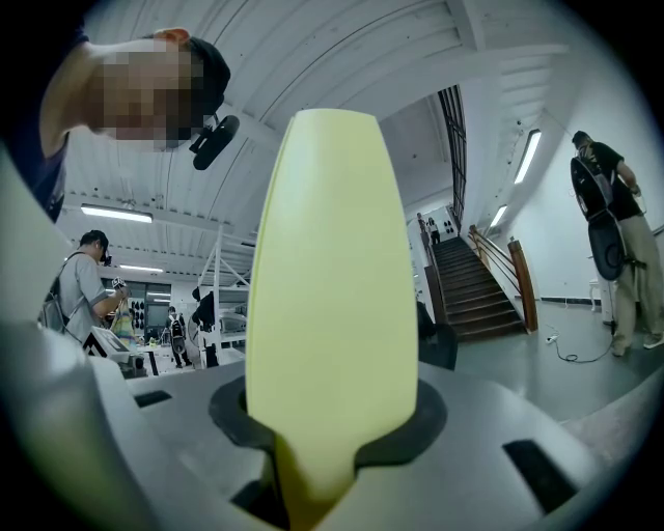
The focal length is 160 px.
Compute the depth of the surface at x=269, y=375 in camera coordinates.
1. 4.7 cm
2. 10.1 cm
1
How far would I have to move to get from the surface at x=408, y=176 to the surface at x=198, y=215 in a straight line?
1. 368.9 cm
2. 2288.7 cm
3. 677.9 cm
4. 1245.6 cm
3
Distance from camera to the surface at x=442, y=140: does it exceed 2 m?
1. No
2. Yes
2
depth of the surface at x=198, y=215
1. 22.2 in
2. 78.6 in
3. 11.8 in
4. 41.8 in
2
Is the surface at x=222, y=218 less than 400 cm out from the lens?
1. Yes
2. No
1
